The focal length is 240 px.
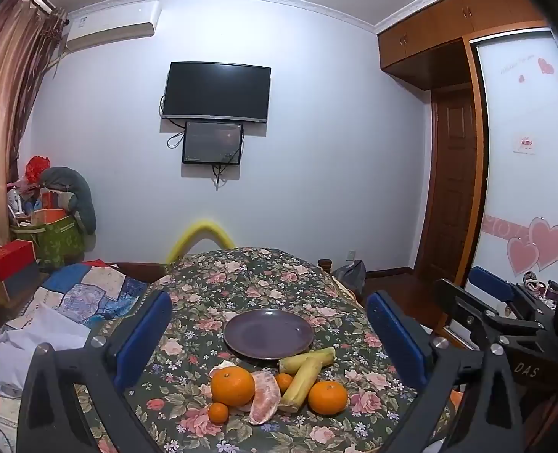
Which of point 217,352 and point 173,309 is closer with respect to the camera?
point 217,352

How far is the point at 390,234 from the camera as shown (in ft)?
7.068

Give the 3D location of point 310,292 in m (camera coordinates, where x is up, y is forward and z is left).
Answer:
(-0.211, 0.730, -0.103)

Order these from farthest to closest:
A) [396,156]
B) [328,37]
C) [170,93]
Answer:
[396,156]
[328,37]
[170,93]

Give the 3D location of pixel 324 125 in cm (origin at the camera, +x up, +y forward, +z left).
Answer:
(79.2, 170.5, -36.2)

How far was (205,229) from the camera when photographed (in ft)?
5.310

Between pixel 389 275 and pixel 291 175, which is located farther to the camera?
pixel 389 275

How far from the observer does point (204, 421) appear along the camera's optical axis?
23.4 cm

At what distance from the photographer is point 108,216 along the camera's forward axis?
1.397m

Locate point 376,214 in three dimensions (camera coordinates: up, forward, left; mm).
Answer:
(110, 2040, -900)

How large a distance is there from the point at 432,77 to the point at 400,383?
7.869 ft

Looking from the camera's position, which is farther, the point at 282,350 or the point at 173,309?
the point at 173,309

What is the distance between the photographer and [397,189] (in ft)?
6.727

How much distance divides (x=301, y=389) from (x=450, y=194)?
88.68 inches

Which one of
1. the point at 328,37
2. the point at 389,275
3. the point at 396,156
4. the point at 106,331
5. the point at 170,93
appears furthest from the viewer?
the point at 389,275

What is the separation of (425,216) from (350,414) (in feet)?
7.757

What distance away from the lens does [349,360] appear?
0.403 meters

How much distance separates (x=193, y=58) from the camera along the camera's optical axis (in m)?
1.313

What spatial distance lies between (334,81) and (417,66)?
0.816m

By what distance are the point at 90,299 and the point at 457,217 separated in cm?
265.6

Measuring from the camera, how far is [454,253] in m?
1.735

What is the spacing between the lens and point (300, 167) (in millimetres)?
1733

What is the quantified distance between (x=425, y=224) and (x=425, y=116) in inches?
46.25
